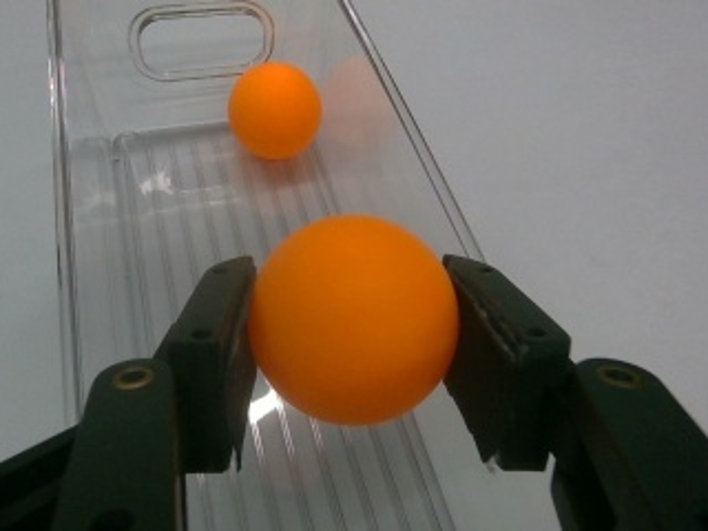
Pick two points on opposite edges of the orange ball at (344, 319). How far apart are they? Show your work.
True size ≈ 3.7 cm
Edge pixels: (248, 319), (456, 319)
Apparent size = 456 - 248 = 208 px
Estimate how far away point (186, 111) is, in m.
0.230
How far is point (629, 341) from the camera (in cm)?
19.8
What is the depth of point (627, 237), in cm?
22.4
